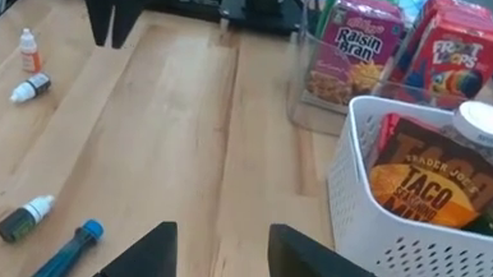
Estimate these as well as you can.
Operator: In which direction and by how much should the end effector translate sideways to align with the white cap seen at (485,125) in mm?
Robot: right by 218 millimetres
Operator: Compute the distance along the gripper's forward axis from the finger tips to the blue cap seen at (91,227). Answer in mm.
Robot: 184 millimetres
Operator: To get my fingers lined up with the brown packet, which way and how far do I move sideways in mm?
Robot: right by 163 millimetres
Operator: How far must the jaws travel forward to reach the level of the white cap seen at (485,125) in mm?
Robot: 215 millimetres
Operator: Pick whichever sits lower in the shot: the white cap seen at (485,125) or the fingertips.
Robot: the fingertips
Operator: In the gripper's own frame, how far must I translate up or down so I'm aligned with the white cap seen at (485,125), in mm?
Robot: down by 26 millimetres
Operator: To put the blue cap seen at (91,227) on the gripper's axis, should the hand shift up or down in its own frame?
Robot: down
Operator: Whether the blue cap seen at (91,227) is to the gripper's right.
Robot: no
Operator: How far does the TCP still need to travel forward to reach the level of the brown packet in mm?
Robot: 177 millimetres
